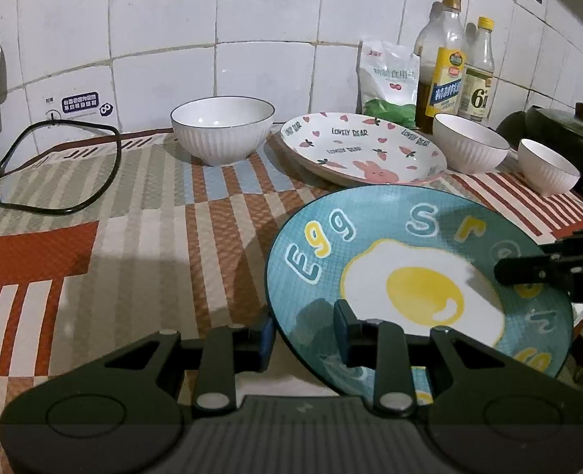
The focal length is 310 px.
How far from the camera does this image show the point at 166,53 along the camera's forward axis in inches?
14.01

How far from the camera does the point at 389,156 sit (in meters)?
0.383

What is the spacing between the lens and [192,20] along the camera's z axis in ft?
1.104

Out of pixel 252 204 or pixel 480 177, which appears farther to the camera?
pixel 480 177

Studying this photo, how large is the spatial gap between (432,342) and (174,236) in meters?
0.219

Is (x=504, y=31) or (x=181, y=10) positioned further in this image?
(x=504, y=31)

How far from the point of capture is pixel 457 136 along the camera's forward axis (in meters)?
0.340

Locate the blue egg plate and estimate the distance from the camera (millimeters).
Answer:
[382,230], 230 millimeters

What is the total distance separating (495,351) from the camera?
0.072 meters

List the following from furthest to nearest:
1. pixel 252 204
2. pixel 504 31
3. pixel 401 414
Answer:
1. pixel 504 31
2. pixel 252 204
3. pixel 401 414

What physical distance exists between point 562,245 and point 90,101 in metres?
0.571

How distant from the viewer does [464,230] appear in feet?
0.717

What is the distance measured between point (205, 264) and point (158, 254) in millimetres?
41

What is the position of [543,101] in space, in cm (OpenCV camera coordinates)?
(71.0, -38.6, 60.3)

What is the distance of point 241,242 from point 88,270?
0.131 m

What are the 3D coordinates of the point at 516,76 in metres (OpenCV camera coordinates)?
(0.540, -0.389, 0.534)

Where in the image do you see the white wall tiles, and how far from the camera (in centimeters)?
(265,71), 42.0 centimeters

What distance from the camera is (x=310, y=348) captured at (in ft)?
0.453

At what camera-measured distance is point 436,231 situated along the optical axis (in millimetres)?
227
